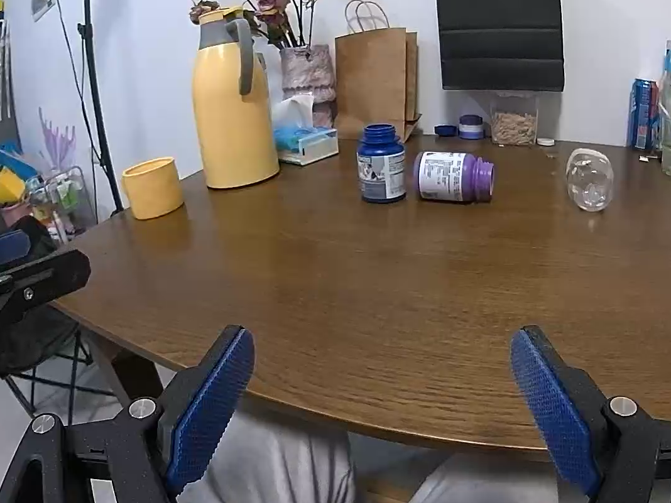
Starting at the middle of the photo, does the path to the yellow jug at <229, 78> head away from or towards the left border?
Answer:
towards
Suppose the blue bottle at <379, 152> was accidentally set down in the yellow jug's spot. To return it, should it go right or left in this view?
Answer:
right
